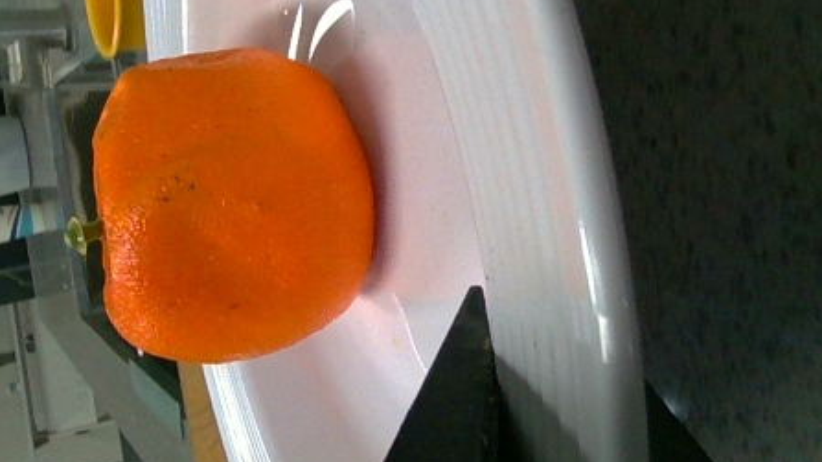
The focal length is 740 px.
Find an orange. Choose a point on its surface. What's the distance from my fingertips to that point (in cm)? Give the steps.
Where the fingertips would meet: at (497, 306), depth ≈ 10.0 cm
Orange: at (232, 173), depth ≈ 15.2 cm
Forward = object depth - fingertip depth = 15.2 - 10.0 = 5.2 cm
Right of the fingertips ≈ -5.1 cm
Down from the fingertips ≈ -1.6 cm
Total distance = sqrt(forward^2 + right^2 + down^2) = sqrt(5.2^2 + (-5.1)^2 + (-1.6)^2) = 7.5 cm
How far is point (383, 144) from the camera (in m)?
0.17
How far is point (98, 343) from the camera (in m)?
1.04
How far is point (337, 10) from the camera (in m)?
0.18
